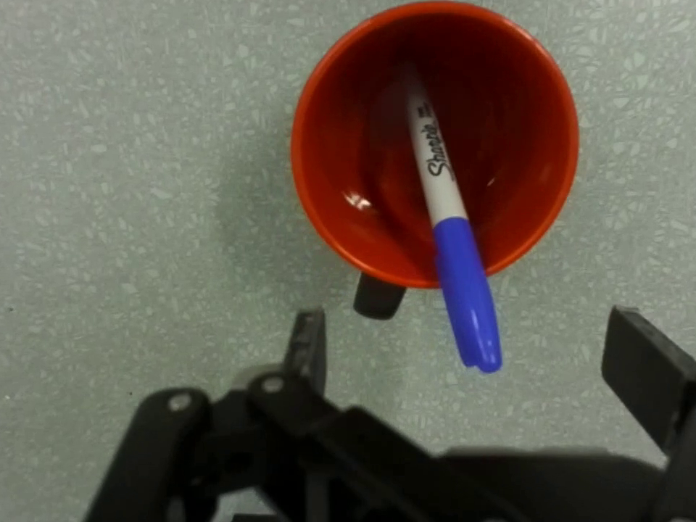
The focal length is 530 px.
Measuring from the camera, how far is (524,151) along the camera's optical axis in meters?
0.199

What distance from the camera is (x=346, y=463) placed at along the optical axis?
0.085 m

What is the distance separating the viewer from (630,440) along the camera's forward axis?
288 millimetres

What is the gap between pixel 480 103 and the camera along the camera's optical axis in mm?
226

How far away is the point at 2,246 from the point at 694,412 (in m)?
0.315

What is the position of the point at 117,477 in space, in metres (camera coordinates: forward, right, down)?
(0.090, -0.038, 0.036)

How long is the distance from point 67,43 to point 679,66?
27.3 centimetres

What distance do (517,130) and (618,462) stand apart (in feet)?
0.464

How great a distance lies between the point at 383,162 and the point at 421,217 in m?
0.032

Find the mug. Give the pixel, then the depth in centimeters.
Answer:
[346,175], 22.5 centimeters

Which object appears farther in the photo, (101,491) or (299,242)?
(299,242)

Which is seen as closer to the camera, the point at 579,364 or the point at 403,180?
the point at 403,180

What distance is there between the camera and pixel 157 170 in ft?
0.872

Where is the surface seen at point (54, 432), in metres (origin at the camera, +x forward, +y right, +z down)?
(0.328, -0.178, 0.104)

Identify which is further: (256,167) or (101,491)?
(256,167)

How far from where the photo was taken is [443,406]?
0.294 metres

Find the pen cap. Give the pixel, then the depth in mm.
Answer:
(466, 289), 163 mm

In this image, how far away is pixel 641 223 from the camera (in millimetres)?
249

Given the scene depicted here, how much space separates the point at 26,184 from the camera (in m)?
0.275
